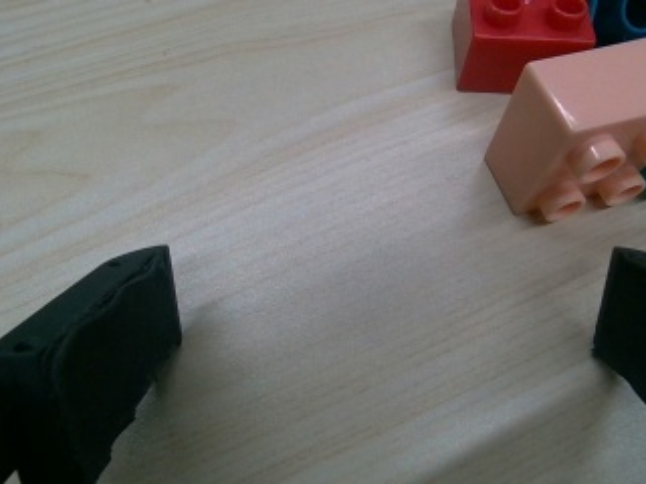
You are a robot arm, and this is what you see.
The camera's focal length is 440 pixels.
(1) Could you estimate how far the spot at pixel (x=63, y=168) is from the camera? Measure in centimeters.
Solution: ~12.3 cm.
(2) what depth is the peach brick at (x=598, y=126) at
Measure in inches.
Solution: ~3.1 in.
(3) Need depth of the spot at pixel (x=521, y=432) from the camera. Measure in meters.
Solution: ~0.087 m.
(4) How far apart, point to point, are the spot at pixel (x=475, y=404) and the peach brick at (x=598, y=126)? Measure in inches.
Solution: ~2.4 in.
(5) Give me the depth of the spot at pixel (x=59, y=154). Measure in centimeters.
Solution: ~12.5 cm.
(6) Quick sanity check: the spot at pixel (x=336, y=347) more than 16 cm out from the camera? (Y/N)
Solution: N.
